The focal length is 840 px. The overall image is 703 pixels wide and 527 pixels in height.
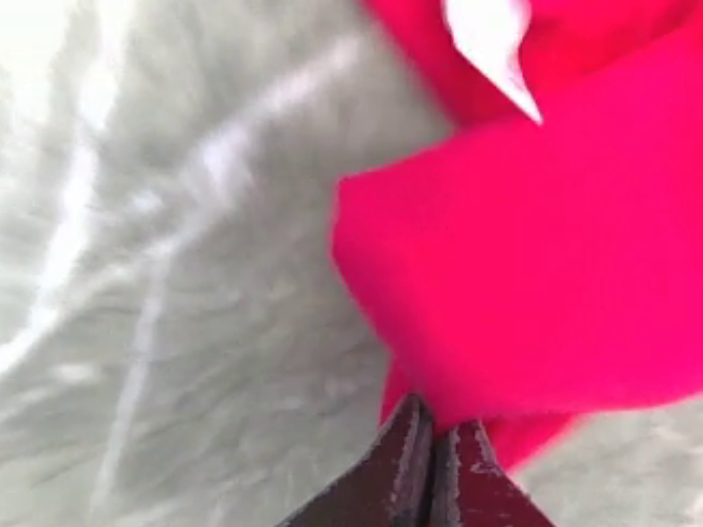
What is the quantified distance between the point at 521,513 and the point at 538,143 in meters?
0.126

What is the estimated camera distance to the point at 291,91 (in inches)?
7.73

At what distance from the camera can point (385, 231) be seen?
0.191m

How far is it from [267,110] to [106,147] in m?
0.035

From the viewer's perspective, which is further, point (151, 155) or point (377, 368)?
point (377, 368)

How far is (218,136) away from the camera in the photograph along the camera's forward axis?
0.635 ft

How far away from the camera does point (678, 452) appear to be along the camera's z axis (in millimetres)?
248

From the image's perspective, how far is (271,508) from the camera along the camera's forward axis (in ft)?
0.694

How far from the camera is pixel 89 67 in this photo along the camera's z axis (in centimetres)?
18.4

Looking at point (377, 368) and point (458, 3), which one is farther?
point (377, 368)

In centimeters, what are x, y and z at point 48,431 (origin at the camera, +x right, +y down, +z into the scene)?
(-6.6, 3.7, 19.3)

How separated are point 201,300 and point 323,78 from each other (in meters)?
0.058

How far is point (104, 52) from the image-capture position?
18.4 centimetres

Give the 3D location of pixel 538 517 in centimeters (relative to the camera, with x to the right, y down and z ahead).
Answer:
(2.0, 2.8, 8.9)

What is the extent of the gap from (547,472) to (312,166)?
0.110 metres

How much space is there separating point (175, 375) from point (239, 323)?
0.019 m

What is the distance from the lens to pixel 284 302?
204 millimetres

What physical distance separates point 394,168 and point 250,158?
32 mm

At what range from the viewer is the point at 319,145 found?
0.200m

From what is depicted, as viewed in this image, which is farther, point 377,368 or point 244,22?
point 377,368

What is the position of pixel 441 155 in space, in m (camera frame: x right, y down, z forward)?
(0.021, -0.025, 0.197)
